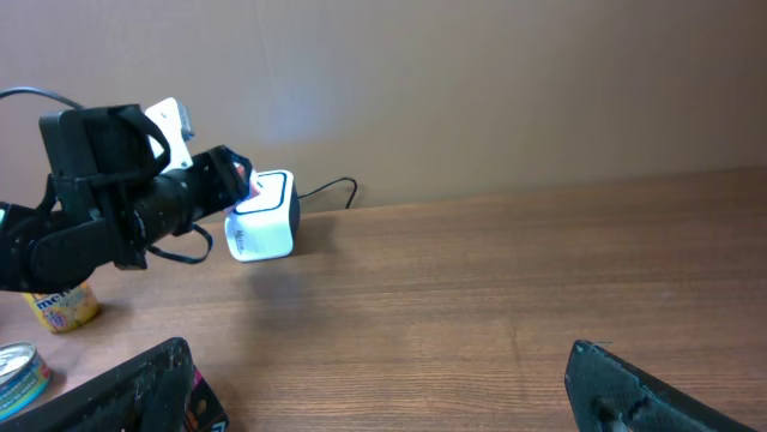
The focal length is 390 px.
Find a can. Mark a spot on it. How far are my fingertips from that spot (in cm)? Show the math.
Where the fingertips would meet: at (378, 358), depth ≈ 9.5 cm
Can: at (25, 372), depth ≈ 35.4 cm
Ahead = object depth - fingertip depth = 35.4 - 9.5 = 25.9 cm
Right of the fingertips ≈ -32.5 cm
Down from the fingertips ≈ 11.0 cm
Distance = √(ahead² + right² + down²) = √(25.9² + (-32.5)² + 11.0²) = 43.0 cm
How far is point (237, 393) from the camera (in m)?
0.33
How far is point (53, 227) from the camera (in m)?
0.28
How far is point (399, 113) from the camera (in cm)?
59.1
